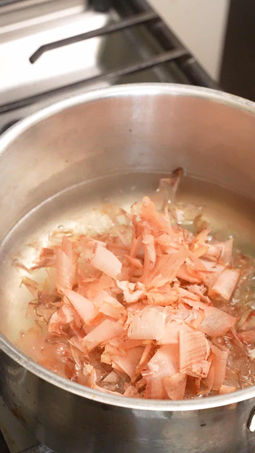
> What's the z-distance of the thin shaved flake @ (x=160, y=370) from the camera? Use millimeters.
Roughly 471 mm.
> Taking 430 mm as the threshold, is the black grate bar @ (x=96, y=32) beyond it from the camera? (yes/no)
Yes
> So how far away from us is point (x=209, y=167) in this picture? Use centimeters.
Close to 60.9 cm.
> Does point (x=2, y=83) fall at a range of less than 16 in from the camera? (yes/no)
No
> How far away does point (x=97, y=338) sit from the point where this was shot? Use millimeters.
Roughly 493 mm from the viewpoint.
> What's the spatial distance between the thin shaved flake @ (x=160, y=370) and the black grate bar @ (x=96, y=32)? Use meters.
It comes to 0.266 m.
